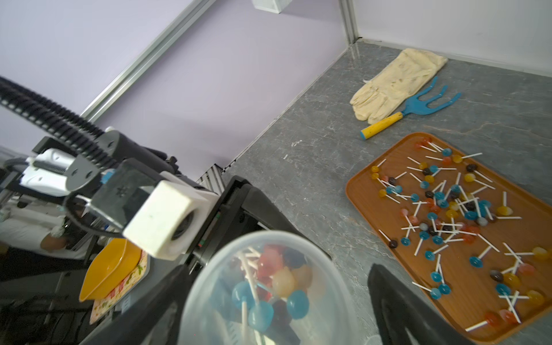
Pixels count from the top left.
Query: How far into the scene is the surface at <115, 254>, counting from the camera?
Result: 30.9 in.
Query: Tell me the distance between the camera and the surface at <418, 147>.
Result: 16.9 in.
Query: Could you estimate how far the surface at <193, 30> is from the camera?
Result: 20.8 in.
Query: The surface at <300, 38> and the surface at <337, 238>: which one is nearer to the camera?
Result: The surface at <337, 238>.
Query: depth from camera for the surface at <173, 57>
Result: 21.2 in.
